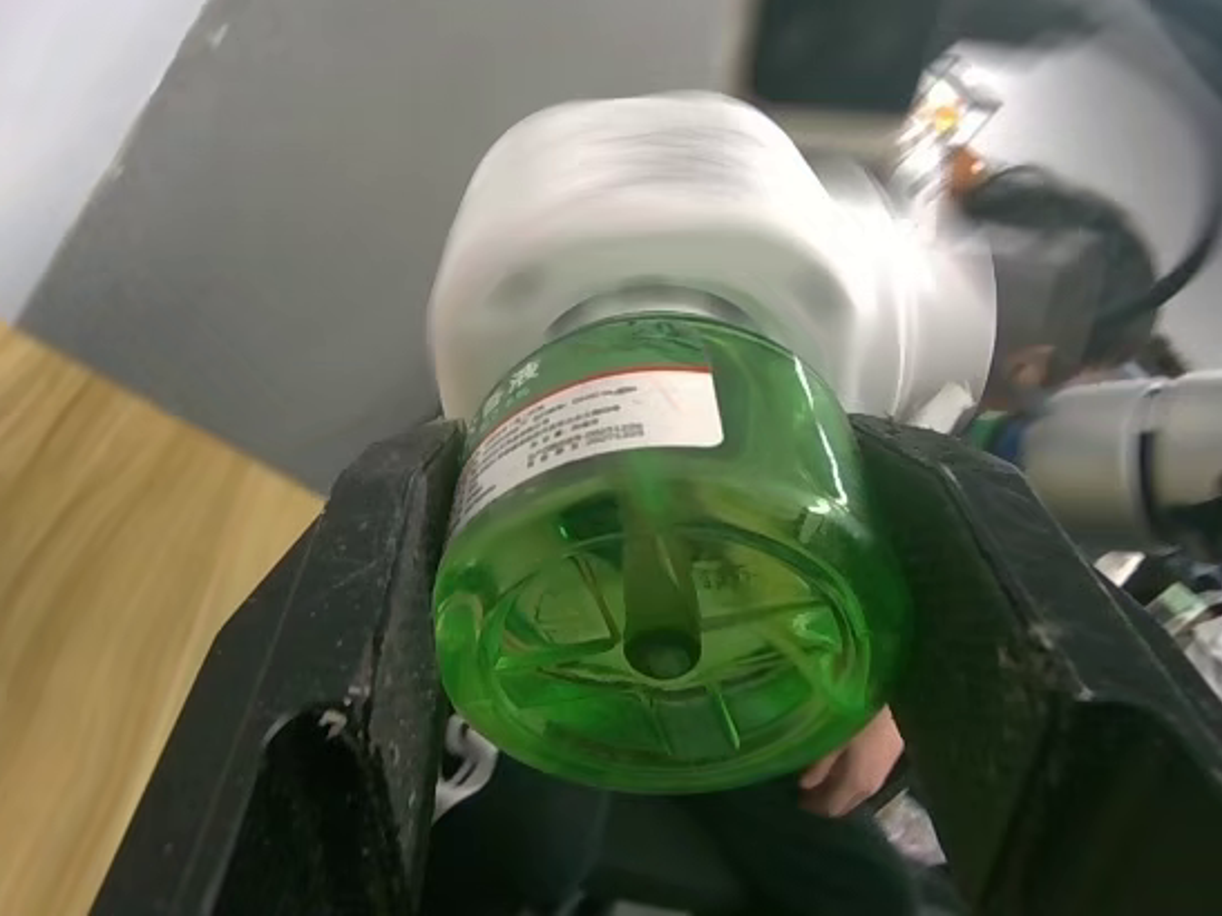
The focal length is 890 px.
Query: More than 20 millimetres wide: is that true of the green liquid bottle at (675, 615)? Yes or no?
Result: yes
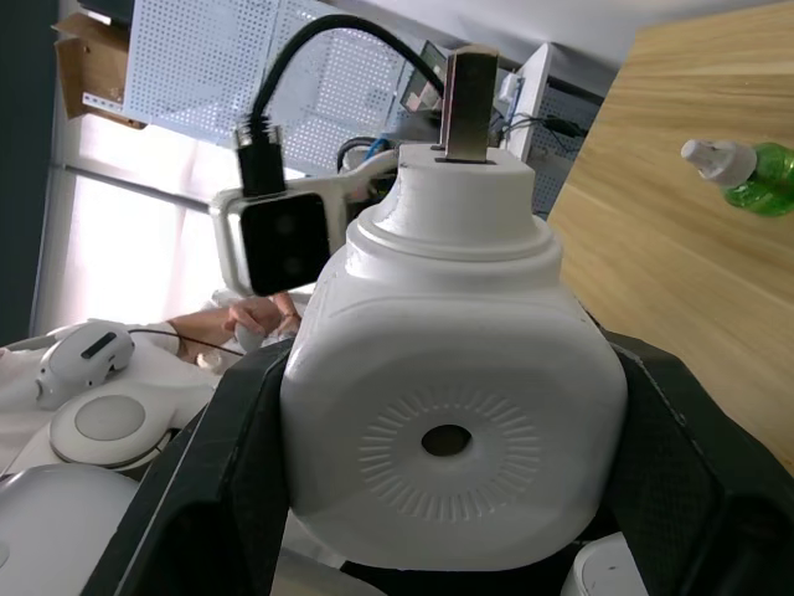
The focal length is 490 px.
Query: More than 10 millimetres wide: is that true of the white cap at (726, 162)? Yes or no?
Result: yes
